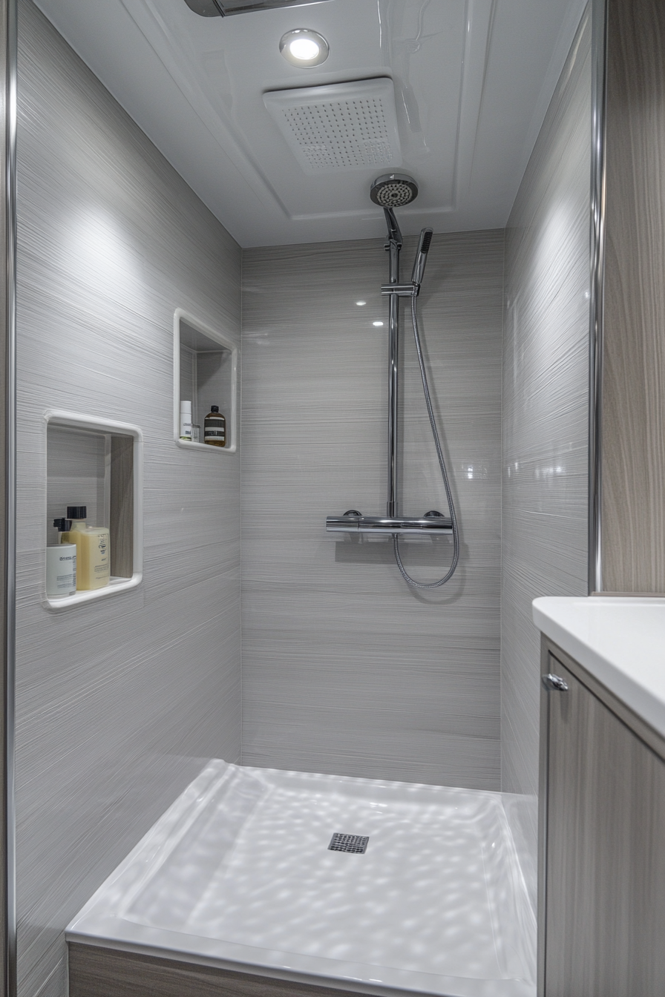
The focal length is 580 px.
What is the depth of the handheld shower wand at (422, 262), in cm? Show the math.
Edges: (428, 228), (414, 293)
Physical size: about 22.1 cm
Apparent size = sqrt((428 - 414)^2 + (293 - 228)^2) = 66 px
Distance from the camera = focal length * physical size / apparent size = 580 * 22.1 / 66 = 194.2 cm
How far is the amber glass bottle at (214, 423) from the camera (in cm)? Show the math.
Edges: (214, 405), (214, 445)
Physical size: about 14.0 cm
Apparent size = 445 - 405 = 40 px
Distance from the camera = focal length * physical size / apparent size = 580 * 14.0 / 40 = 203.0 cm
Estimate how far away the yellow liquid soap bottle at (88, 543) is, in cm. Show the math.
Edges: (84, 506), (87, 589)
Physical size: about 18.4 cm
Apparent size = sqrt((87 - 84)^2 + (589 - 506)^2) = 83 px
Distance from the camera = focal length * physical size / apparent size = 580 * 18.4 / 83 = 128.6 cm
